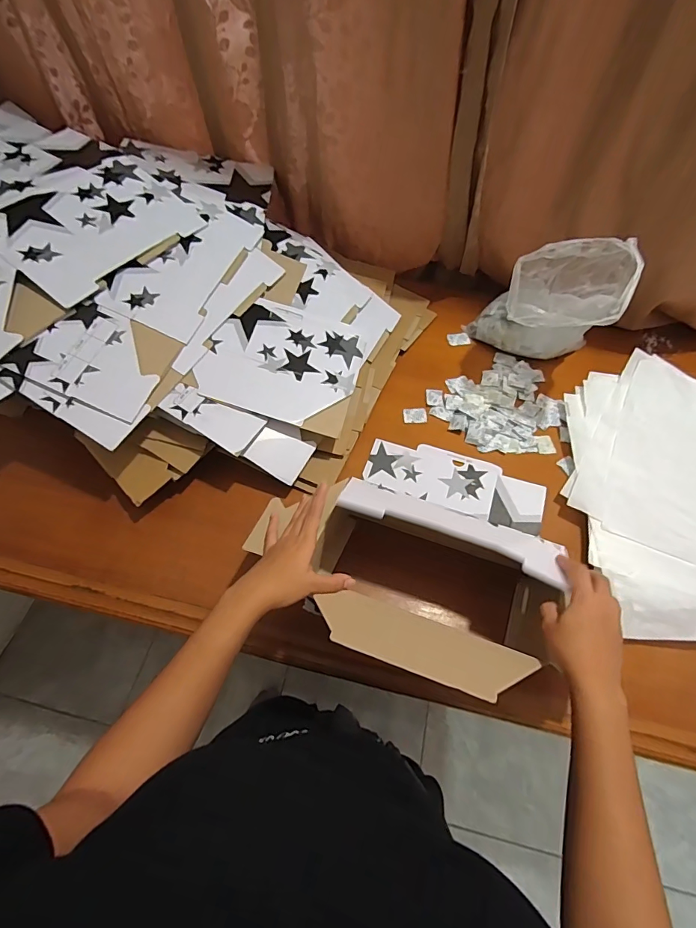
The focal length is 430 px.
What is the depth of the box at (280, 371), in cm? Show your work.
Edge pixels: (216, 336), (356, 384)
Real span: about 23.0 cm
Span in pixels = sqrt((356 - 216)^2 + (384 - 336)^2) = 148 px
Depth = focal length * real span / span in pixels = 430 * 23.0 / 148 = 66.8 cm
